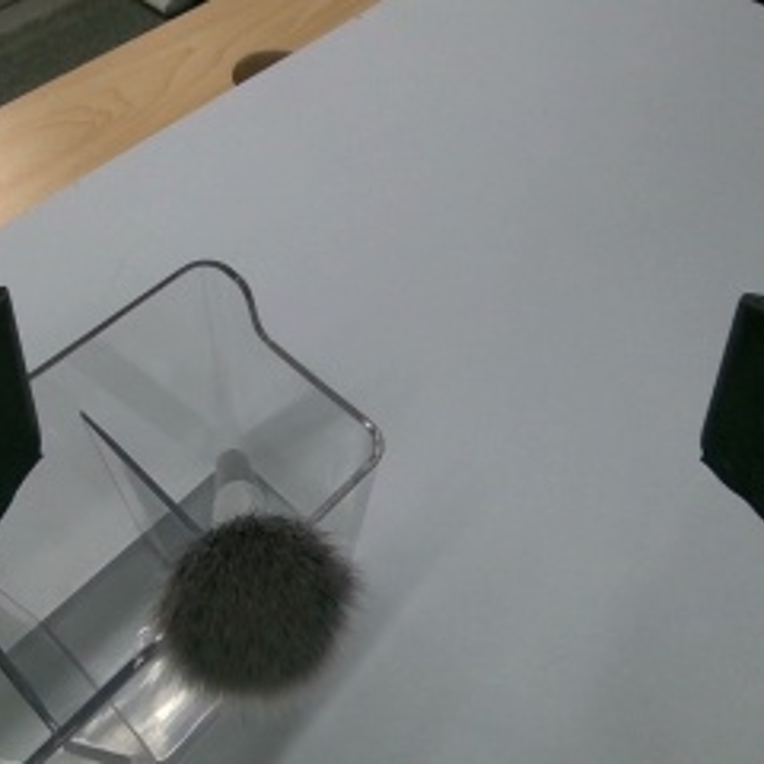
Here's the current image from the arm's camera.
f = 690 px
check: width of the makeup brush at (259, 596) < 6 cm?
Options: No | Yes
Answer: Yes
